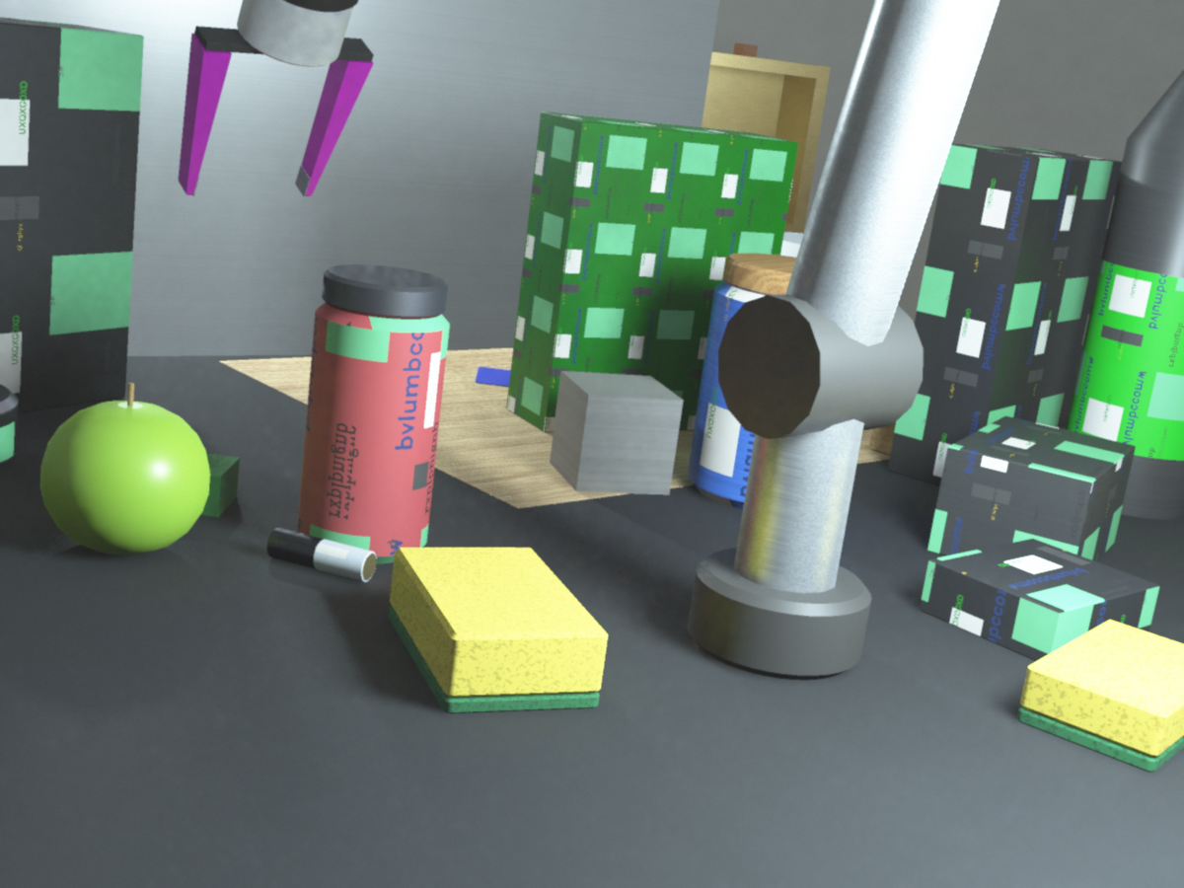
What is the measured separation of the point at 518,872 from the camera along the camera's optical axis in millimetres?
482

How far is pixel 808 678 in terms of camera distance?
0.660 m

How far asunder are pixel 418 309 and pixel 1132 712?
13.73 inches

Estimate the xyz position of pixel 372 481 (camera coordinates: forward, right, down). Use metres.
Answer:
(0.714, -0.101, 0.018)

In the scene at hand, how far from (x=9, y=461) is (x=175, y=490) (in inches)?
7.12

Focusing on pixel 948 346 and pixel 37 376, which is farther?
pixel 948 346

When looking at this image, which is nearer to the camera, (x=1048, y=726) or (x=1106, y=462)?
(x=1048, y=726)

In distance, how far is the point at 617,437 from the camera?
2.908ft

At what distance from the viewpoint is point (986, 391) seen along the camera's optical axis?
3.202ft

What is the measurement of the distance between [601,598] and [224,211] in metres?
0.788

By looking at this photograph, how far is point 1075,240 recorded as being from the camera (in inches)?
40.08

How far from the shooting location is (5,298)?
0.870m

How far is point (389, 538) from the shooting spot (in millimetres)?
724

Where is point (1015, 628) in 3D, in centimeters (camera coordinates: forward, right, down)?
(72.5, 19.9, 8.6)

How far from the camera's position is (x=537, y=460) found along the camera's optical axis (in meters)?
0.942

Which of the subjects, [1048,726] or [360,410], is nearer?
[1048,726]

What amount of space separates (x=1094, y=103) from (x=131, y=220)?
2.890 metres
